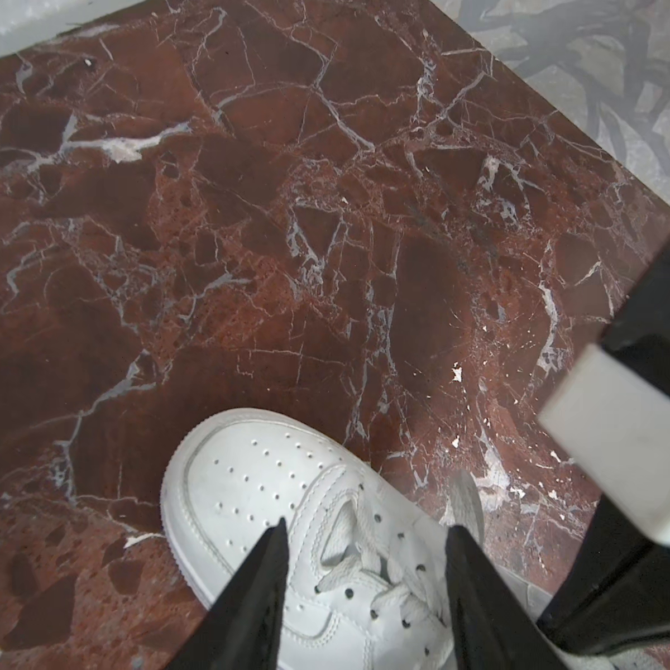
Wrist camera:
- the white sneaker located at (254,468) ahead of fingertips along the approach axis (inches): 3
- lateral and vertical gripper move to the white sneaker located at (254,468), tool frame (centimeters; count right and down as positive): -5, 4
